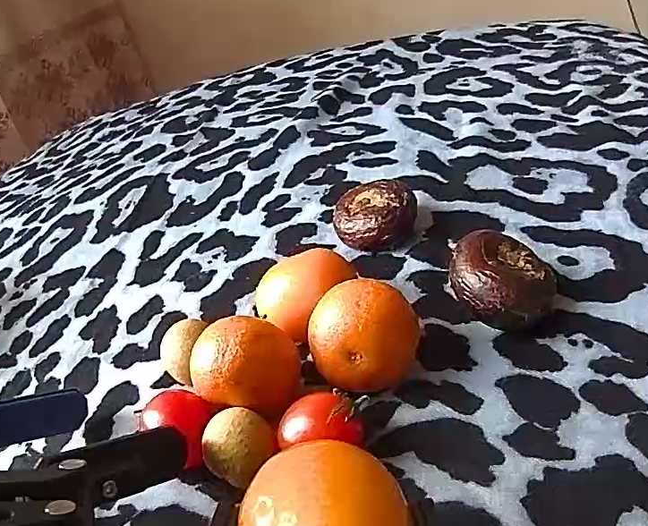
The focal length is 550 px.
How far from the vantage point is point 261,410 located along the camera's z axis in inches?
7.31

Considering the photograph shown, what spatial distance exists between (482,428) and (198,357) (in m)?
0.102

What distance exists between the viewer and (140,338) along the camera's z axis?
0.264 meters

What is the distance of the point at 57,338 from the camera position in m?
0.287

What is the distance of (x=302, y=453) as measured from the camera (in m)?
0.108

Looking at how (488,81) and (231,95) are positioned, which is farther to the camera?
(231,95)

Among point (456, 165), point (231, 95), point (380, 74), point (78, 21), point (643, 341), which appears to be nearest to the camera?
point (643, 341)

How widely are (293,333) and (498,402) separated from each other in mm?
84

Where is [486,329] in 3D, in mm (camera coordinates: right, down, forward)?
(63, 24, 205)

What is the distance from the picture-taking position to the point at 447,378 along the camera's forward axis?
191mm

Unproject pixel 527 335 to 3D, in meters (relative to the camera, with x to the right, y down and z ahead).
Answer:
(0.077, 0.025, 0.197)

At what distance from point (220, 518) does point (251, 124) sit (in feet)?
1.271

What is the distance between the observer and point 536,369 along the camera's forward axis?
18.2 centimetres

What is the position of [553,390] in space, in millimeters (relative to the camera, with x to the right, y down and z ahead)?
(79, 41, 173)

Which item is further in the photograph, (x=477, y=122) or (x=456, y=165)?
(x=477, y=122)

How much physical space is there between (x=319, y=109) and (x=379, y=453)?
0.305 metres

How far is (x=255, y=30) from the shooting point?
1672mm

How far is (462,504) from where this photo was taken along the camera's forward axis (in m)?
0.149

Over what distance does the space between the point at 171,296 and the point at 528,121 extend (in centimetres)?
24.3

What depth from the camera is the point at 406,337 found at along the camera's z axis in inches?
7.24

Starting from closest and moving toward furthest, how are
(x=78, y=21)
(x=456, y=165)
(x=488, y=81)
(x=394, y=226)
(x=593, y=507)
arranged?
(x=593, y=507) < (x=394, y=226) < (x=456, y=165) < (x=488, y=81) < (x=78, y=21)

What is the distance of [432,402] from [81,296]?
23.1 cm
